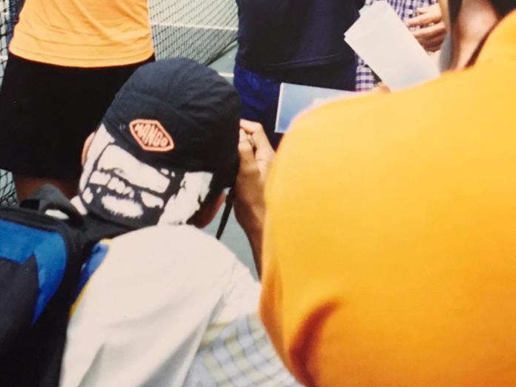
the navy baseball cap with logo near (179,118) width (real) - 20 cm
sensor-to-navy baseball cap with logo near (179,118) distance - 252 cm
